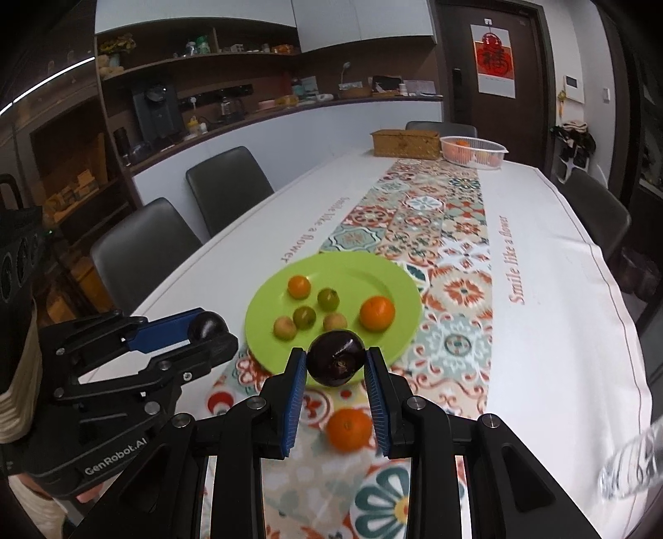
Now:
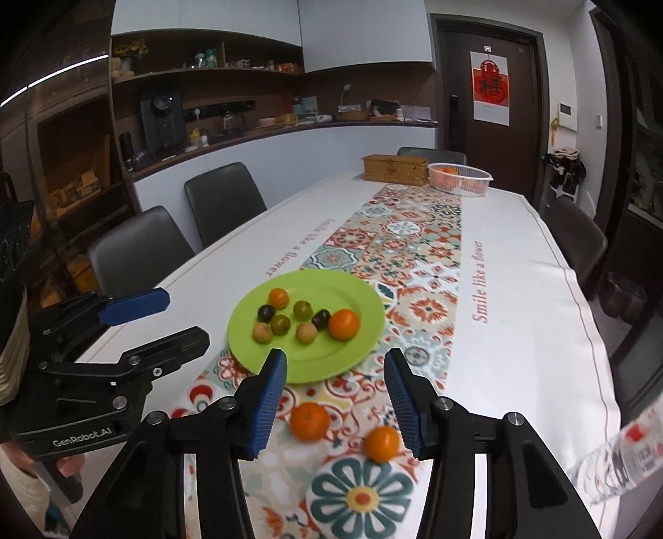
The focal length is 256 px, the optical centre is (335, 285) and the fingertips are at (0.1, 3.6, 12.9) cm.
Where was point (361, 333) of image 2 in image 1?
[396, 321]
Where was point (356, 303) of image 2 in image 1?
[387, 288]
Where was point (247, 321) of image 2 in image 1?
[265, 315]
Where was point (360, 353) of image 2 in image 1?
[399, 345]
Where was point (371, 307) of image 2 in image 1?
[404, 292]
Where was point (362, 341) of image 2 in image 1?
[398, 331]
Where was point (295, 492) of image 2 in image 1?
[337, 508]
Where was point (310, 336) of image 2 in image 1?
[340, 329]
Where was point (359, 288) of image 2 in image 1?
[388, 270]
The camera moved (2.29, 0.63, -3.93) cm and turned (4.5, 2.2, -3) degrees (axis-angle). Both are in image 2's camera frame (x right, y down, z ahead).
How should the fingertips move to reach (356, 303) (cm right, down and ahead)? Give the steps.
Match in image 1: (387, 288)
Lens distortion: small
Corrected for the turn = (387, 288) rotated by (-4.5, -2.2, 3) degrees = (376, 311)
Disparity in x = 376 - 356 = 20 px
Pixels from centre = 376 - 335 = 41 px
Depth = (focal length * move right - pixels from centre * move ahead) / disparity = (256 * 2.29 - 41 * (-3.93)) / 20 = (586.24 - (-161.13)) / 20 = 747.37 / 20 = 37.4 cm
Right of the camera = (x - centre x) * depth / focal length = (356 - 335) * 37.4 / 256 = 3.1 cm
Down from the camera = (y - centre y) * depth / focal length = (303 - 285) * 37.4 / 256 = 2.6 cm
From the fingertips = (right, down, depth) - fingertips = (3.1, 2.6, 37.4) - (0.1, 3.6, 12.9) = (3.0, -1.0, 24.5) cm
Between the fingers? no
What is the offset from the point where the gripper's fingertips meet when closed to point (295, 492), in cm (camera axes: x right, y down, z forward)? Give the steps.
Match in image 1: (337, 508)
Lens distortion: too large to triangulate
Estimated depth: about 17.8 cm
Right of the camera: about -3.7 cm
Down from the camera: about 19.2 cm
From the fingertips = (right, down, depth) - fingertips = (-3.7, 19.2, 17.8) - (0.1, 3.6, 12.9) = (-3.8, 15.6, 4.9) cm
Between the fingers? no
